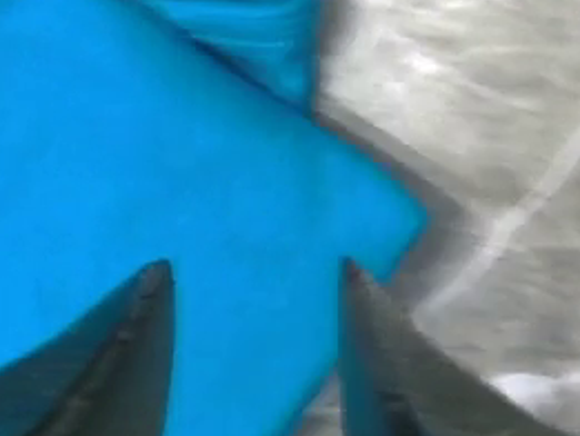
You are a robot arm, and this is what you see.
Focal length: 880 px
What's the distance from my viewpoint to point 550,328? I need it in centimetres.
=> I'd say 19.3 cm.
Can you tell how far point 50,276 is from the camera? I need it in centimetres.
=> It's about 23.0 cm away.
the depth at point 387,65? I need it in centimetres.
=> It's roughly 19.5 cm from the lens.
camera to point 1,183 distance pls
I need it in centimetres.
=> Its depth is about 23.0 cm.
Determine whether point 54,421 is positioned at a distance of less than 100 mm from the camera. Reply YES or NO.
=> YES.
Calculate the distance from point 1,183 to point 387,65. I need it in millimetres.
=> Roughly 107 mm in a straight line.
